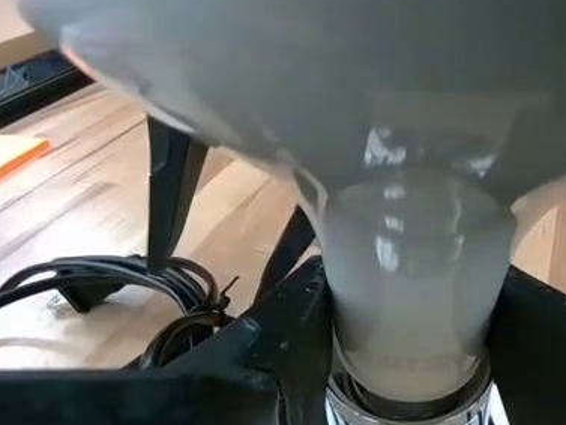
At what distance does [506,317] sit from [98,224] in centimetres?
28.4

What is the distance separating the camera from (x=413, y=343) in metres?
0.081

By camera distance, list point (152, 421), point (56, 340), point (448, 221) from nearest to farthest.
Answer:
point (152, 421), point (448, 221), point (56, 340)

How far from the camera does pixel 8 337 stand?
0.831ft

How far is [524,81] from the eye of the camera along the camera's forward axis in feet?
0.140

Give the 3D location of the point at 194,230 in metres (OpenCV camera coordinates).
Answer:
(-0.050, 0.010, 0.296)

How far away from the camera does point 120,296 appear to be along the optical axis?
26.1 cm

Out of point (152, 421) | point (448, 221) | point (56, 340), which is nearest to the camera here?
point (152, 421)

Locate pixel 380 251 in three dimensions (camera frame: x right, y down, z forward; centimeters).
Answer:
(1.4, 0.6, 6.9)

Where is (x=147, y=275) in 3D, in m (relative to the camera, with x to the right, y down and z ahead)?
(-0.060, 0.028, 0.233)

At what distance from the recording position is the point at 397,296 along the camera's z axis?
0.244 feet

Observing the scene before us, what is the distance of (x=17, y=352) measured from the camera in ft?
0.799

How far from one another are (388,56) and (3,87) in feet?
1.890

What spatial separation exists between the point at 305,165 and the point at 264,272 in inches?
7.56

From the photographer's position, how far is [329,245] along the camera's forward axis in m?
0.078

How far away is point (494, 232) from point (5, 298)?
0.855 feet

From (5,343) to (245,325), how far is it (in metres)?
0.220

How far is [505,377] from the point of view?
0.272 feet

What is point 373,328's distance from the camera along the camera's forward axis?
0.082m

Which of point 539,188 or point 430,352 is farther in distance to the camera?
point 430,352

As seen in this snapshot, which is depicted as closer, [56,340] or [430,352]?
[430,352]

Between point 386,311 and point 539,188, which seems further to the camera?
point 386,311
